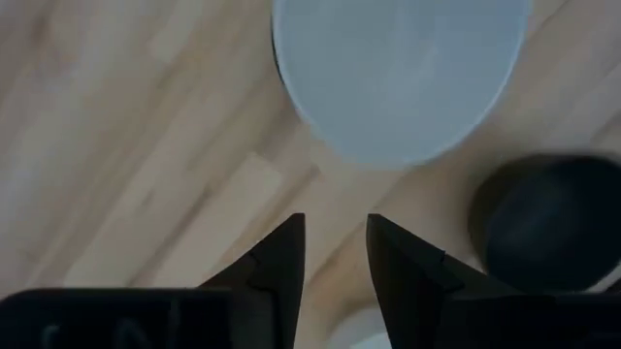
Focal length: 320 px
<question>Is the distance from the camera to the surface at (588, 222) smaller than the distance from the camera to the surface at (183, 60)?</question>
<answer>no</answer>
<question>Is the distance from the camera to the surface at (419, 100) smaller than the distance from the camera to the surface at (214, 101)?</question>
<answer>yes</answer>
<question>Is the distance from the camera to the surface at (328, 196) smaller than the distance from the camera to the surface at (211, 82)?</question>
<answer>no</answer>
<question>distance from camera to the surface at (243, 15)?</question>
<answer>about 24.9cm</answer>
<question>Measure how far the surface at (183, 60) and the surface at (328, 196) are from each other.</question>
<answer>about 17.6cm</answer>
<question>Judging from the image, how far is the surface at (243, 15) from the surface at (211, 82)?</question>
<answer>about 5.9cm</answer>
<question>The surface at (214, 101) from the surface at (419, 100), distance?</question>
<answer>about 16.9cm</answer>
